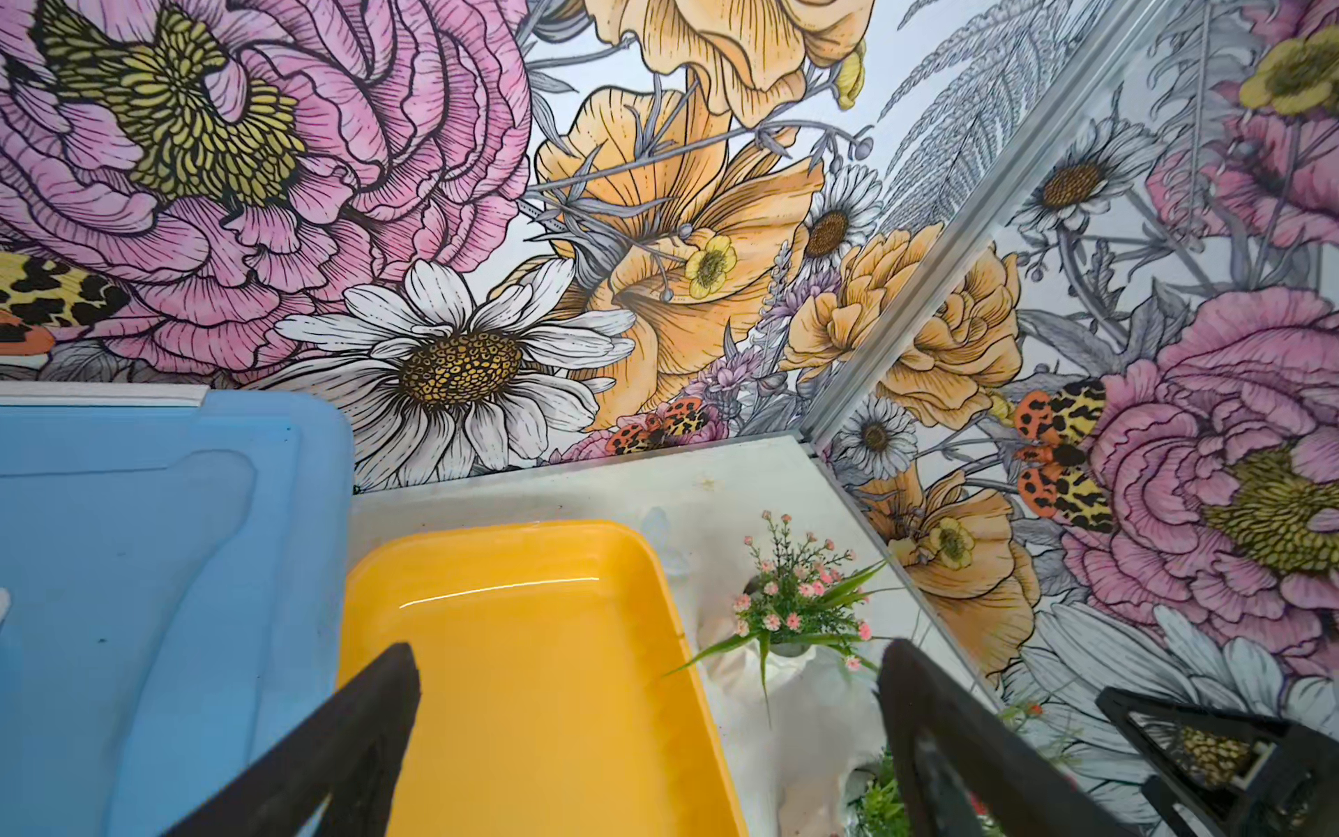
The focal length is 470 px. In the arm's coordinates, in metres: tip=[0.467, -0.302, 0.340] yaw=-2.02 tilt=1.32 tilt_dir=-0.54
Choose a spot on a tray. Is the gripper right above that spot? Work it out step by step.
Tray: at (535, 653)
Where the gripper would land: (530, 817)
Gap right in the picture ≈ 0.007 m
Gap up in the picture ≈ 0.128 m
Picture right, in the arm's axes = (cos(yaw), sin(yaw)) = (cos(-2.02), sin(-2.02)) = (-0.434, -0.901)
Picture up, in the arm's axes = (-sin(yaw), cos(yaw)) = (0.901, -0.434)
Move = gap right × picture right + gap up × picture up = 0.007 × (-0.434, -0.901) + 0.128 × (0.901, -0.434) = (0.112, -0.062) m
Target = tip + move = (0.467, -0.302) + (0.112, -0.062) = (0.579, -0.364) m
Length of the move = √(0.112² + (-0.062)²) = 0.128 m
Lined up (within 0.02 m)? 0.128 ≥ 0.02, so no
